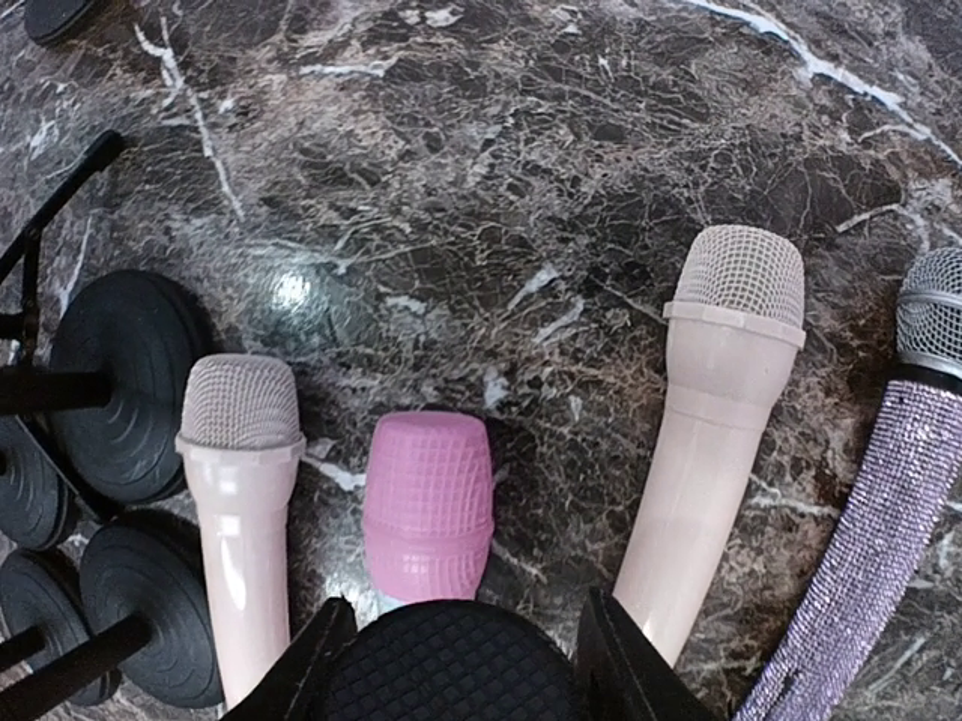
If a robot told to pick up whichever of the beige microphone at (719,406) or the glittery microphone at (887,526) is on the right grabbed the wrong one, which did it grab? the beige microphone
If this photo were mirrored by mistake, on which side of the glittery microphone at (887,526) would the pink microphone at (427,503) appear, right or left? right
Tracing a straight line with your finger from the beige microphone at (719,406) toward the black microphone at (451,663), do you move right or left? left
